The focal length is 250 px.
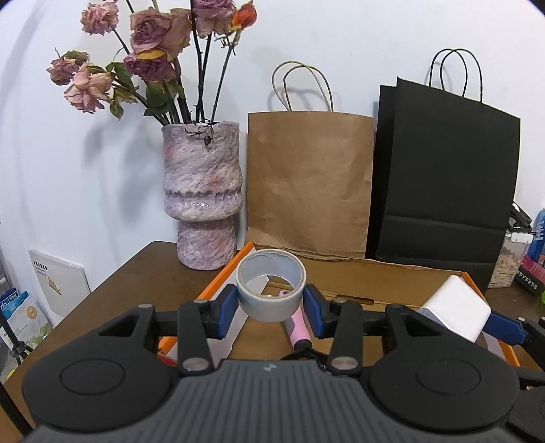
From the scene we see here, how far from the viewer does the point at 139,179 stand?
19.41 inches

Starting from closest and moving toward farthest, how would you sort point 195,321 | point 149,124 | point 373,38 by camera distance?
point 195,321
point 373,38
point 149,124

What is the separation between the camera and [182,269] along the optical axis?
41.0cm

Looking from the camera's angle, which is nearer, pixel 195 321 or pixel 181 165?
pixel 195 321

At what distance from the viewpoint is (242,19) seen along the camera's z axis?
171mm

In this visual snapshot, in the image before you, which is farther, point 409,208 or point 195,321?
point 409,208

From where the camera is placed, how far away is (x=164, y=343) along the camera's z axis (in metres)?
0.175

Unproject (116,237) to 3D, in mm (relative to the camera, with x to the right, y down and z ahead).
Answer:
(-393, 25, 563)

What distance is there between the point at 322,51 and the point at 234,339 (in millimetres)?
452

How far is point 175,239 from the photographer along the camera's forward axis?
0.529 m

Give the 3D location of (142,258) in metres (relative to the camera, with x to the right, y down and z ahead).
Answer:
(-0.242, 0.057, 0.432)

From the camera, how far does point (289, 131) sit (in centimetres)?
36.9

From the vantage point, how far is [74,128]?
1.547 feet

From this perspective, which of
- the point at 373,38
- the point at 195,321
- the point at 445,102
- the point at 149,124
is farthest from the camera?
the point at 149,124

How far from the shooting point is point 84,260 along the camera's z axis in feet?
2.038

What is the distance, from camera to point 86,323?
258 millimetres

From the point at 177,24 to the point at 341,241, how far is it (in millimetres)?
375

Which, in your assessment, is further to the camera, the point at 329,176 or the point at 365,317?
the point at 329,176

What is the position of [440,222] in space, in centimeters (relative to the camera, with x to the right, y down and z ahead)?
(25.1, -0.8, 31.6)

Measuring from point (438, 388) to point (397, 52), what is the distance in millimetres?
481

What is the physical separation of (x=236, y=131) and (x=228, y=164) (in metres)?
0.052

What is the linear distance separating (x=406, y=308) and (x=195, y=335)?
83 millimetres

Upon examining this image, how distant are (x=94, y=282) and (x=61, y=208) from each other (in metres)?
0.254
